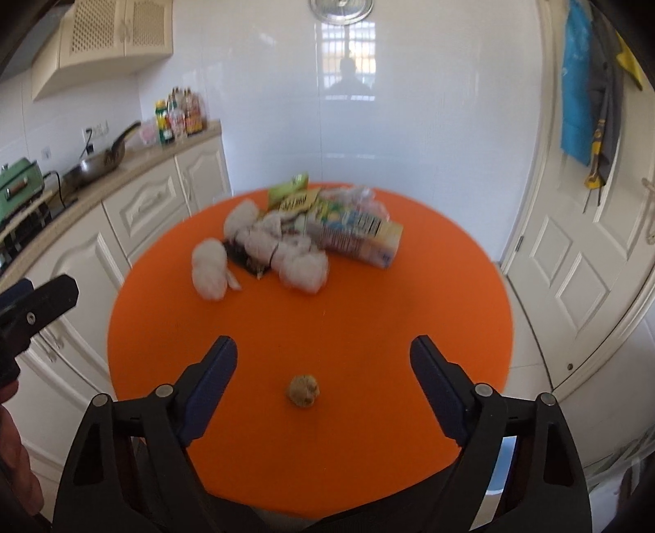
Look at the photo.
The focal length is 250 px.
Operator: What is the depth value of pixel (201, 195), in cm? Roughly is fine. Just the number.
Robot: 109
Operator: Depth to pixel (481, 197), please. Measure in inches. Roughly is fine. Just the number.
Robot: 47
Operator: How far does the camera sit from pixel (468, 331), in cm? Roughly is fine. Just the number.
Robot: 24
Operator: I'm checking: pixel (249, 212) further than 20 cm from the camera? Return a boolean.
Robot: True
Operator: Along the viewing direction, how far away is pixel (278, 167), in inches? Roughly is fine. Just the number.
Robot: 50
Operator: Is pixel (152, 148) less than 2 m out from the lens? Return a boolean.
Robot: True
